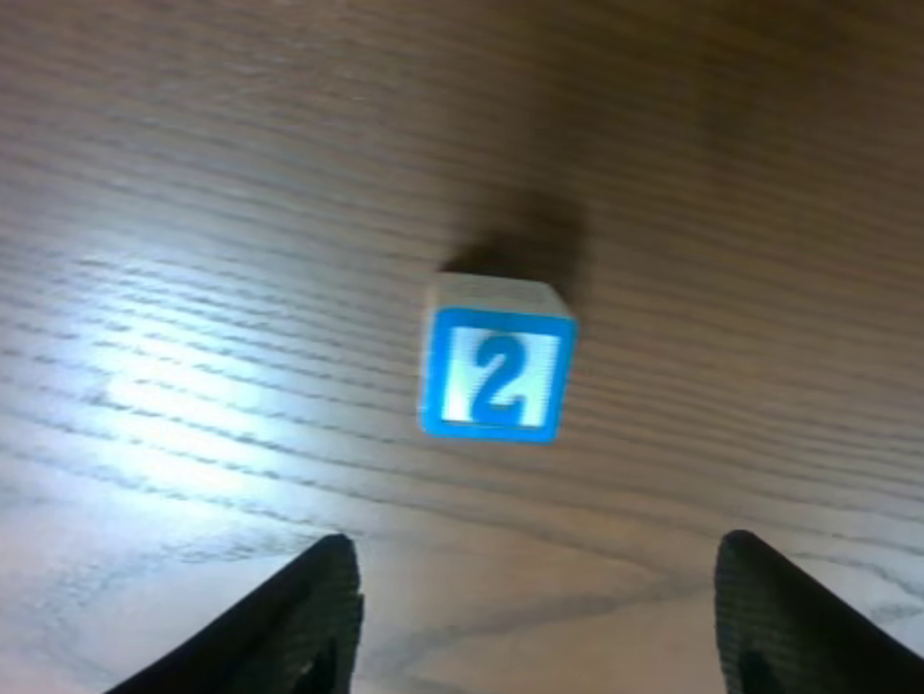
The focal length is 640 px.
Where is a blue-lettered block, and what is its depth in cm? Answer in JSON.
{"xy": [503, 325], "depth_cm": 13.0}
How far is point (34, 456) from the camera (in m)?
0.155
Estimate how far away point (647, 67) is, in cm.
14.7
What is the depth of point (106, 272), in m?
0.143
